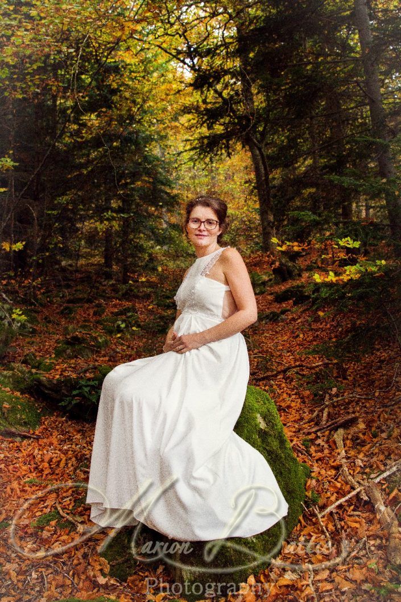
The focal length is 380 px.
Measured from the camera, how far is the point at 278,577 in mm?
2426

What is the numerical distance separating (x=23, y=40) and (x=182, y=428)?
23.8 feet

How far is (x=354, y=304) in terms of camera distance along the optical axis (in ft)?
14.2

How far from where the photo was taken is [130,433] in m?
2.51

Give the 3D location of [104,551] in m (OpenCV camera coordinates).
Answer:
(-0.69, 1.80, 2.77)

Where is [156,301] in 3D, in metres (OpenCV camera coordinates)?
(-1.16, 0.02, 10.18)

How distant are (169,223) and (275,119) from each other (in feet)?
18.3

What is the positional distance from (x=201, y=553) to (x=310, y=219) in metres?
3.27

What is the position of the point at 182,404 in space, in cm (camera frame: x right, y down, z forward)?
(-12, 69, 254)

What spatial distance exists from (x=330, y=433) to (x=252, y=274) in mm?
7861

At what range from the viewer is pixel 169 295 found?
1059 centimetres

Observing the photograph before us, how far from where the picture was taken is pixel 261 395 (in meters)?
3.35

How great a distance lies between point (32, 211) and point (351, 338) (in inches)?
305

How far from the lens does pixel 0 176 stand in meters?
9.03

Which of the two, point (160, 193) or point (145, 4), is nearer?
point (145, 4)

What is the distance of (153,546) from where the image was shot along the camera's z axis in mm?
2689

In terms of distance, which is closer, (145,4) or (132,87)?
(145,4)

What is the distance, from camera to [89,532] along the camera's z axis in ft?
9.84

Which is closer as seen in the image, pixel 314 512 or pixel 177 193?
pixel 314 512

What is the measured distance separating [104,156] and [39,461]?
8.14 metres

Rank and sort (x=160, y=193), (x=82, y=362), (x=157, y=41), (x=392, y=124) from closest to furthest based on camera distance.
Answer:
(x=392, y=124) → (x=82, y=362) → (x=157, y=41) → (x=160, y=193)

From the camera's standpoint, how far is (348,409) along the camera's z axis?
423 centimetres

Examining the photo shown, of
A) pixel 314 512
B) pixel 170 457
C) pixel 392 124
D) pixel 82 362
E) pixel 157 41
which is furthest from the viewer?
pixel 157 41
